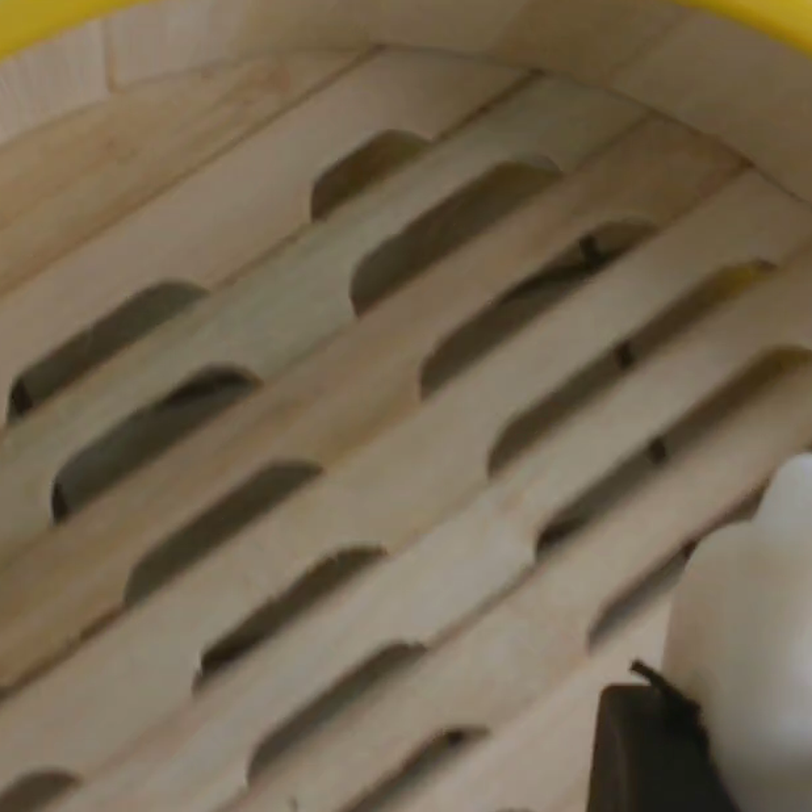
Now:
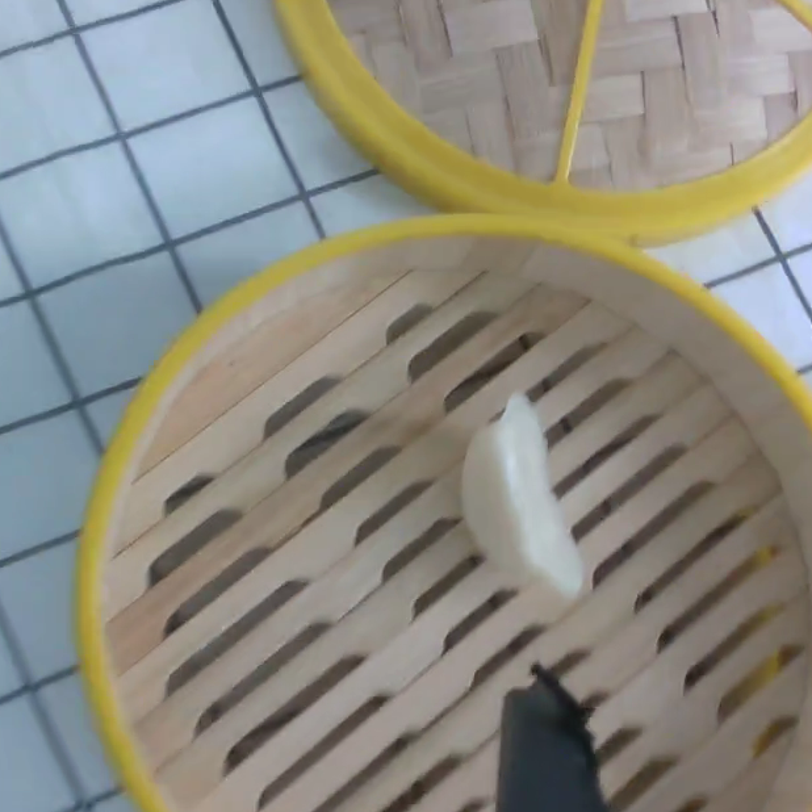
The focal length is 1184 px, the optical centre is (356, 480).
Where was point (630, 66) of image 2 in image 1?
out of view
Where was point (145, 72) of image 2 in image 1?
out of view
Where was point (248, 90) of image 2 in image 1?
out of view
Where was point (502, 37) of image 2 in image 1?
out of view
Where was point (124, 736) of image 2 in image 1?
out of view
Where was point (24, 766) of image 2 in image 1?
out of view
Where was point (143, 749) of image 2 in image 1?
out of view
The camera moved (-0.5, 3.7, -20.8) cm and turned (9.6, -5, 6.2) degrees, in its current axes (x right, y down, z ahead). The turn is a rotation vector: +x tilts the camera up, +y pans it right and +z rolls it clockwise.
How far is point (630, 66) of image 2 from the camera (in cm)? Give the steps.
Same point in image 1: out of view, so can't triangulate
Estimated depth ≈ 38.7 cm
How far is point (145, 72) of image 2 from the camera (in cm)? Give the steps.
Same point in image 1: out of view, so can't triangulate
Estimated depth ≈ 42.1 cm
